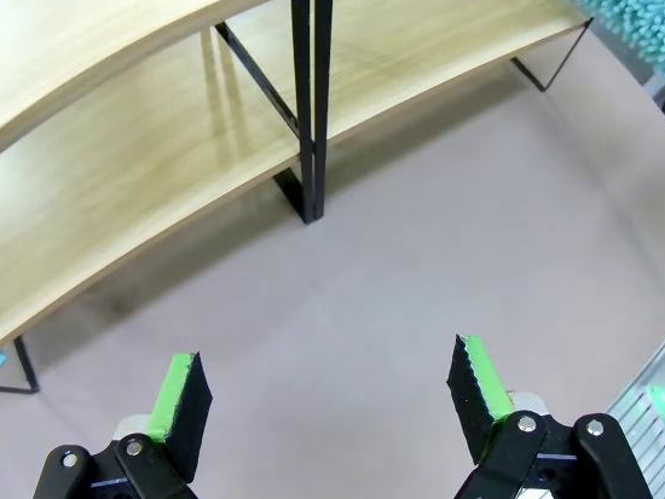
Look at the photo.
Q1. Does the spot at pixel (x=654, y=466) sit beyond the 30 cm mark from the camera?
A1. yes

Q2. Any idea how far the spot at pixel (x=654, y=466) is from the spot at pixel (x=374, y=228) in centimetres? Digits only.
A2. 64.7

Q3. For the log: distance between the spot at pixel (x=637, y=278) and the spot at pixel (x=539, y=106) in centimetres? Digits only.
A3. 28.3

